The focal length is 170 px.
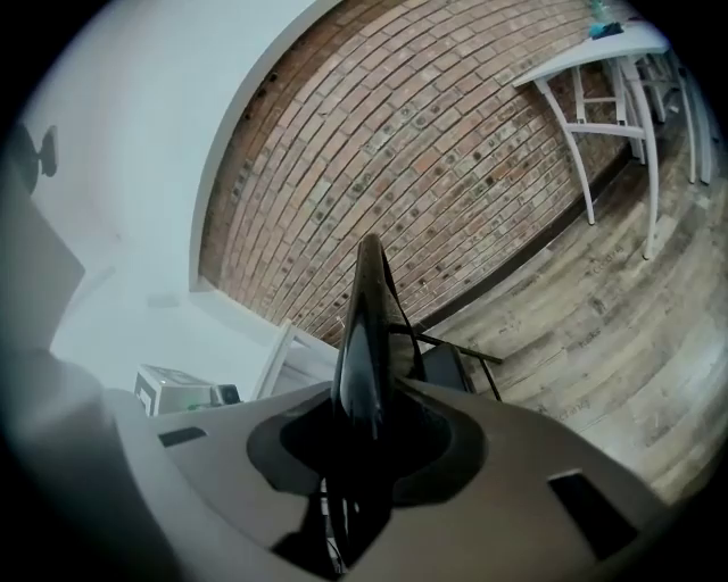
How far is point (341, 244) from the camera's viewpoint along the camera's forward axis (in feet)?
2.504

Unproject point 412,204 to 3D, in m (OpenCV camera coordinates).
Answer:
(0.178, -0.367, 0.631)

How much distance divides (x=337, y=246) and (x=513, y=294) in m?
0.897

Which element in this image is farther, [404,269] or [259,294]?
[259,294]

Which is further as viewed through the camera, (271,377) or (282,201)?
(282,201)

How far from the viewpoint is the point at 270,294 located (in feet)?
3.228

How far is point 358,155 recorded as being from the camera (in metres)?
0.532

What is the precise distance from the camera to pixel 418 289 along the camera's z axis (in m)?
0.888

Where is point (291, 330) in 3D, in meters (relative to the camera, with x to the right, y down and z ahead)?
(-0.375, 0.175, 0.791)

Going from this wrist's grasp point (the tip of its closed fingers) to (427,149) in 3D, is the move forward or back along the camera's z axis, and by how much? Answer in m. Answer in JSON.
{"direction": "forward", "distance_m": 0.392}

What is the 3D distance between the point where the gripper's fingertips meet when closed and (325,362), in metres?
1.332

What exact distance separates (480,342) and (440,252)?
47.8 centimetres

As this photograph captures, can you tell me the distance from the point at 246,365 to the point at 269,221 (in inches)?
34.56

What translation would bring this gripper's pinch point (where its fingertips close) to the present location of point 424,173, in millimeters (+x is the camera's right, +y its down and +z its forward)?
(223, -516, 447)

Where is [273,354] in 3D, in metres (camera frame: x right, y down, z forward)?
(-0.400, 0.252, 0.650)

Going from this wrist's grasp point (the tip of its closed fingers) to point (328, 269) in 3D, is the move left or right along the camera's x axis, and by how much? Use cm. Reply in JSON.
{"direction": "left", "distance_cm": 19.6}

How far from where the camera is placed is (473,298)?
87.4 cm

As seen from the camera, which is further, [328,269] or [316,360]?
[316,360]

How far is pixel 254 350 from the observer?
986 millimetres

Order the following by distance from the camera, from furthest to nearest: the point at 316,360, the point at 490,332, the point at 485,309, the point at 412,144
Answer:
the point at 316,360, the point at 485,309, the point at 490,332, the point at 412,144

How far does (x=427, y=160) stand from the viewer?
20.64 inches

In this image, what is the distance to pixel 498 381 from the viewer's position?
569 millimetres

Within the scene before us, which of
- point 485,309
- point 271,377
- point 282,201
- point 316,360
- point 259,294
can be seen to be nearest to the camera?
point 271,377

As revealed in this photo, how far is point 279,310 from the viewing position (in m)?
1.062

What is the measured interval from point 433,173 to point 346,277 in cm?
61.6

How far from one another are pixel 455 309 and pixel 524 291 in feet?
1.264

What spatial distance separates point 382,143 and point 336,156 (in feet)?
0.588
